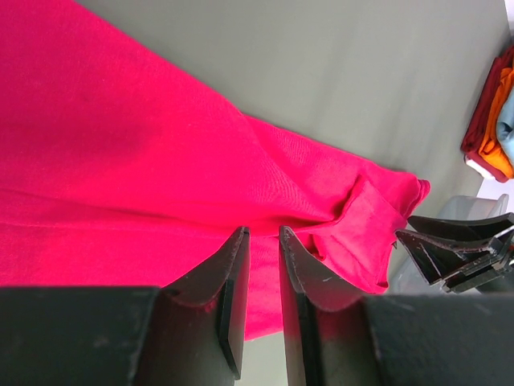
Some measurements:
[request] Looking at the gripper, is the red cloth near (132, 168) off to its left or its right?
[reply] left
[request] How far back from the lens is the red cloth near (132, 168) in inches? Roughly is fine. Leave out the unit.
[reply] 7
